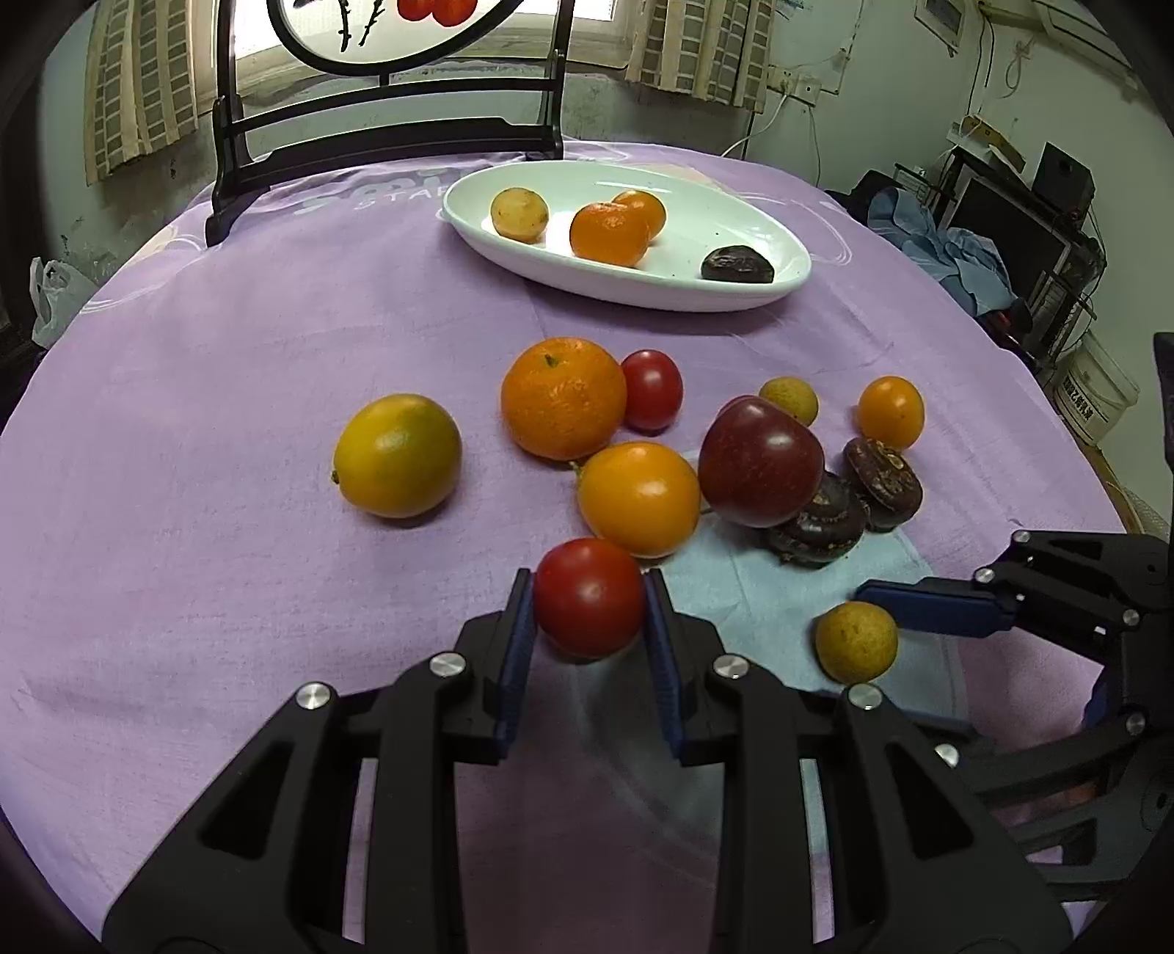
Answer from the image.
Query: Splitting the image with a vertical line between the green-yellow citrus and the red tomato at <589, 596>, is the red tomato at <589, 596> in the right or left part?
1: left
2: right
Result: 2: right
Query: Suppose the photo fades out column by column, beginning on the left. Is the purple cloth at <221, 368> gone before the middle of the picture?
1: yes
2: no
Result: 1: yes
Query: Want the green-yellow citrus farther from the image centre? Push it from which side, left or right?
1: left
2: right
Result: 2: right
